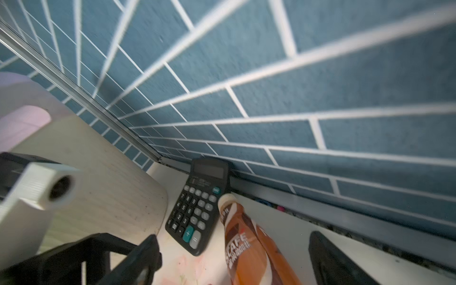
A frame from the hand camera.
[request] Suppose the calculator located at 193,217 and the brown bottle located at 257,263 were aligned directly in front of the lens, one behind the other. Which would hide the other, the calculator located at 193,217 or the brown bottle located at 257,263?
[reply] The brown bottle.
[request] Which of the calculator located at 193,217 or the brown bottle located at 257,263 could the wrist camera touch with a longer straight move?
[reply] The calculator.
